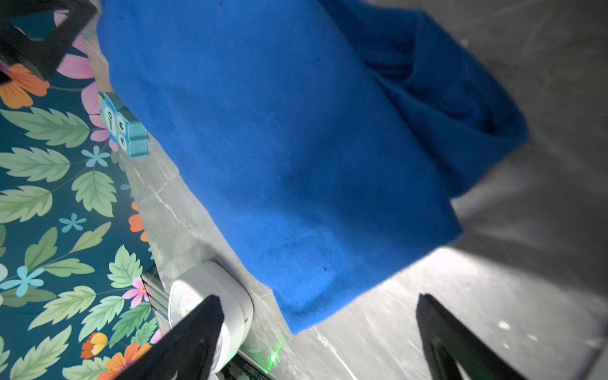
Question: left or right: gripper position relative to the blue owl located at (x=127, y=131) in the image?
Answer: right

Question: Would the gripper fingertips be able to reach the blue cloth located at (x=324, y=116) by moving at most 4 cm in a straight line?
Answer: no

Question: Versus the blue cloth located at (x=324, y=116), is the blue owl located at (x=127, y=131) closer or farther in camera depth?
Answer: farther

